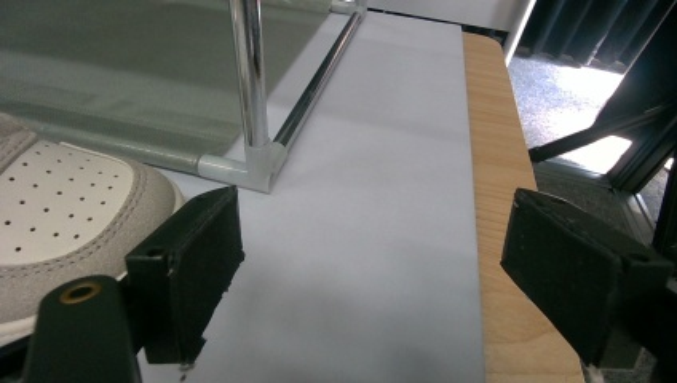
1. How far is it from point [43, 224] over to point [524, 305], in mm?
171mm
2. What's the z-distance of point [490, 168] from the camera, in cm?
20.4cm
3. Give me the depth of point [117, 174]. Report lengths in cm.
11.6cm
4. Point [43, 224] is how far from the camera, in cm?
9.9cm
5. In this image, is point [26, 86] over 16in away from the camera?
no
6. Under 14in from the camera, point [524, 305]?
yes
